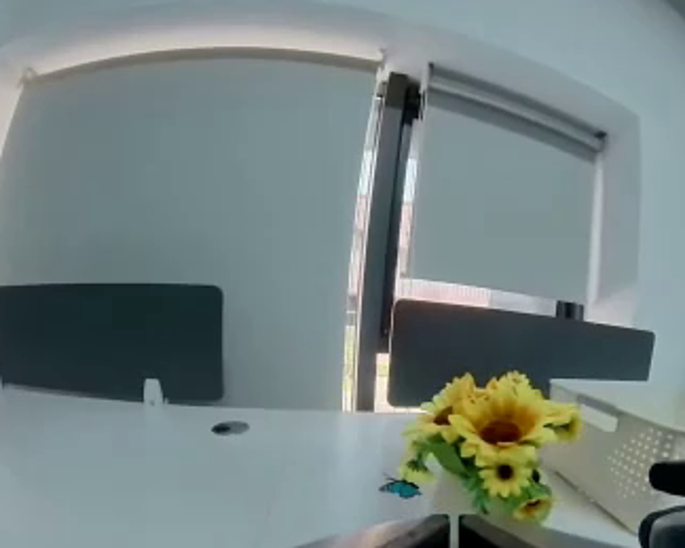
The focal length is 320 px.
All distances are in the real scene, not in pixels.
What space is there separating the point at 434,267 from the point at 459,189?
25.7 cm

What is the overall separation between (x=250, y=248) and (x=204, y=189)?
0.675ft

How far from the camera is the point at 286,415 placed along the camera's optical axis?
620 millimetres

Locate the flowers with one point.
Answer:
(493,439)

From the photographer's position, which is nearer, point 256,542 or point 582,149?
point 256,542

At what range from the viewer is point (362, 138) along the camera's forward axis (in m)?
0.90

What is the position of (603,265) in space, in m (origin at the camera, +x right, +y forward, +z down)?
(0.878, 0.878, -0.081)

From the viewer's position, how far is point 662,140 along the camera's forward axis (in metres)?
0.79

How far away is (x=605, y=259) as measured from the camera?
0.87 m

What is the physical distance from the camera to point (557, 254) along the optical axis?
3.051ft

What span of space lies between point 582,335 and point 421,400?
1.454 feet

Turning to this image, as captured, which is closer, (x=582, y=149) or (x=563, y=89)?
(x=563, y=89)

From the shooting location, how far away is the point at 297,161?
88.8 cm

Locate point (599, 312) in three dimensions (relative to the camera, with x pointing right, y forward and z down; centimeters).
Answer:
(86.6, 86.1, 8.7)

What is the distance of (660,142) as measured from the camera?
78.8 cm

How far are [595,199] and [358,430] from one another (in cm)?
113.5

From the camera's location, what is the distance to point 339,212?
34.40 inches
